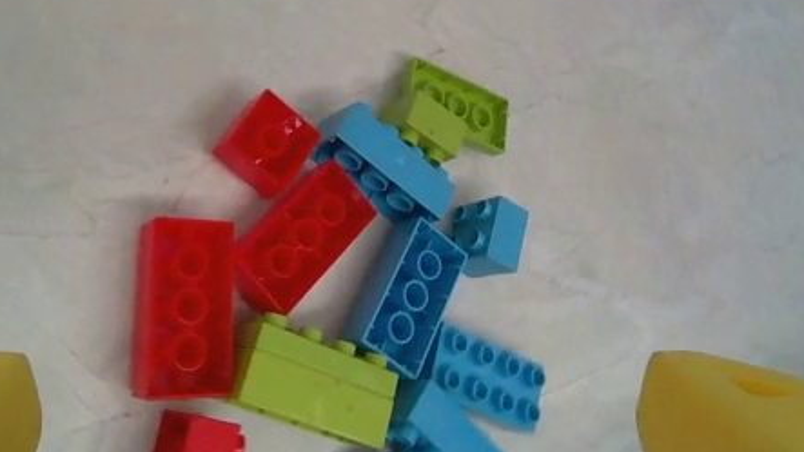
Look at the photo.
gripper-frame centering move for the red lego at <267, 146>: left 0.027 meters, then down 0.068 meters
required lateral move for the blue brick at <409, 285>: right
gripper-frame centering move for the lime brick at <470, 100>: right 0.074 meters, then down 0.085 meters
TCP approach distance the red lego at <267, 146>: 0.195 meters
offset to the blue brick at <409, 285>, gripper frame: right 0.033 meters, then down 0.129 meters, then forward 0.180 meters
